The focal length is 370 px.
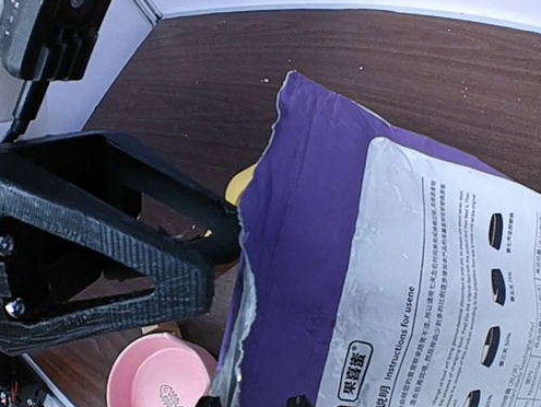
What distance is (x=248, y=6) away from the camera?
25.23 inches

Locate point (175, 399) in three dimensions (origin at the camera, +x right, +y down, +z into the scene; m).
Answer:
(-0.095, 0.199, 0.332)

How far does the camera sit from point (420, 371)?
0.415ft

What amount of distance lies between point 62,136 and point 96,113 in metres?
0.605

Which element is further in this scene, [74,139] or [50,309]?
[74,139]

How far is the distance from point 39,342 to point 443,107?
0.446m

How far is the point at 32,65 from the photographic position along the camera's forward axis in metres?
0.100

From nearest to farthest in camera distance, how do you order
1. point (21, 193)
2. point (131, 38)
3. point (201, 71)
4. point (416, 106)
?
point (21, 193) → point (416, 106) → point (201, 71) → point (131, 38)

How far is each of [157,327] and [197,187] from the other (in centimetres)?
27.9

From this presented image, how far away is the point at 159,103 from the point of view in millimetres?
590

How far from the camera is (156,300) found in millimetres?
93

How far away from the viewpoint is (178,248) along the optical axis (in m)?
0.093

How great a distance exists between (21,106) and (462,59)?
492 mm

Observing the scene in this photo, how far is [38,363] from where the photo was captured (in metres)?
0.439

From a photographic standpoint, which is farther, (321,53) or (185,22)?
(185,22)

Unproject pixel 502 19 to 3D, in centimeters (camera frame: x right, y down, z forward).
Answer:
(34.8, -27.4, 43.3)

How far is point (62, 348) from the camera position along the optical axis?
437 millimetres

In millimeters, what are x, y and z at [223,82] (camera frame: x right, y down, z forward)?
(-72, -188, 554)

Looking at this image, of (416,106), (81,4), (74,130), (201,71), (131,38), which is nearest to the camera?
(81,4)

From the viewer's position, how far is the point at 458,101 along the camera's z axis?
0.401 m

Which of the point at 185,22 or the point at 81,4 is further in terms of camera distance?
the point at 185,22

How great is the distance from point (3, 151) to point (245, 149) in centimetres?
38.7

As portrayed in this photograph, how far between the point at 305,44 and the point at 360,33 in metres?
0.085
